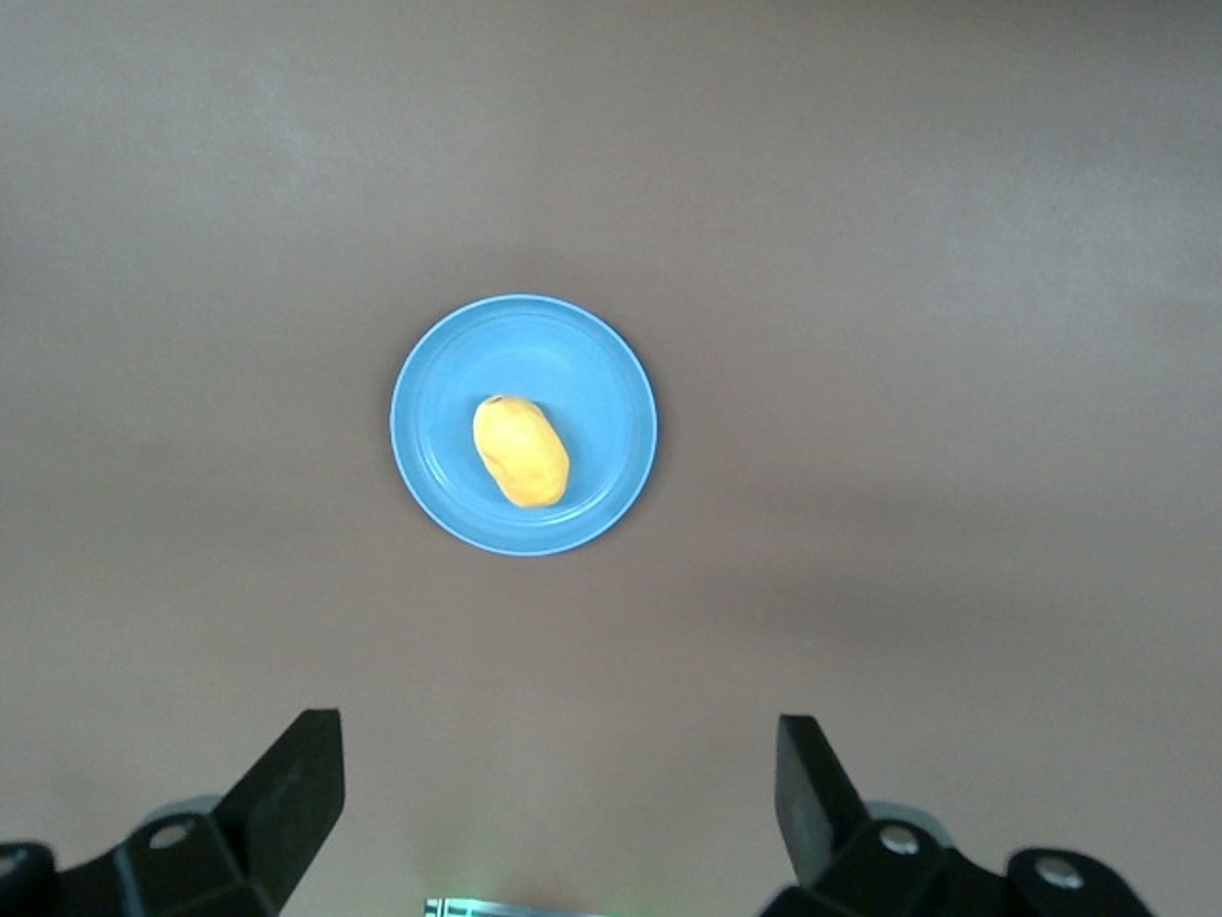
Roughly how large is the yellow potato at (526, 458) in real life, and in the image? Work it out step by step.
Actual size ≈ 8.8 cm
Edge pixels: (487, 399), (555, 501)
Size in the image = √((555 - 487)² + (501 - 399)²) = 123 px
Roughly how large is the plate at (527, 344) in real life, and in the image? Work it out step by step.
Actual size ≈ 19.9 cm
Edge pixels: (390, 425), (655, 425)
Size in the image = 655 - 390 = 265 px
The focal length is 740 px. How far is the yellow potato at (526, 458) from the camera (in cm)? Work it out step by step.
Depth = focal length × actual size / size in the image = 740 × 8.8 / 123 = 52.9 cm
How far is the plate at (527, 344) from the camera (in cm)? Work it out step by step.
Depth = focal length × actual size / size in the image = 740 × 19.9 / 265 = 55.6 cm
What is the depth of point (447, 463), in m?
0.572
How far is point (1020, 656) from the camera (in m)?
0.617
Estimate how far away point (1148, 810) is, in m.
0.649
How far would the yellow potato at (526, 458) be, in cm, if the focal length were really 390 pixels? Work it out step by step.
Depth = focal length × actual size / size in the image = 390 × 8.8 / 123 = 27.9 cm
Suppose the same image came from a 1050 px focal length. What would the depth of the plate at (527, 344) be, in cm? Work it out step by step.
Depth = focal length × actual size / size in the image = 1050 × 19.9 / 265 = 78.8 cm
